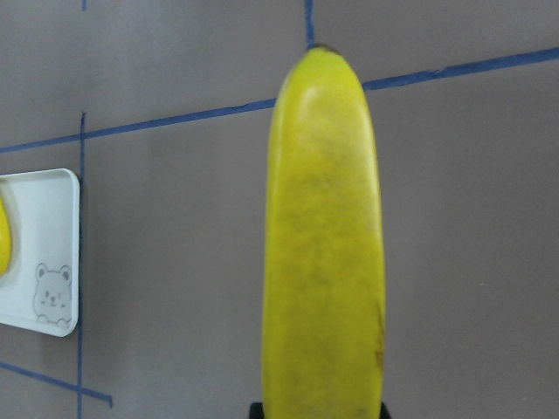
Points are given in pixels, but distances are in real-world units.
The spot at pixel 123,66 and the spot at pixel 61,54 are 16.3 cm apart.
In this image, the depth of the spot at pixel 61,54 is roughly 67.9 cm.
In camera coordinates, the spot at pixel 481,13 has a depth of 36.8 cm.
In camera coordinates, the spot at pixel 13,276 has a depth of 72.5 cm.
In camera coordinates, the spot at pixel 60,61 has a depth of 67.9 cm.
A string stretched from the spot at pixel 63,381 to the spot at pixel 60,61 would measure 53.0 cm.
The picture puts the spot at pixel 123,66 at a depth of 60.2 cm.
The camera is separated from the spot at pixel 434,44 by 38.7 cm.
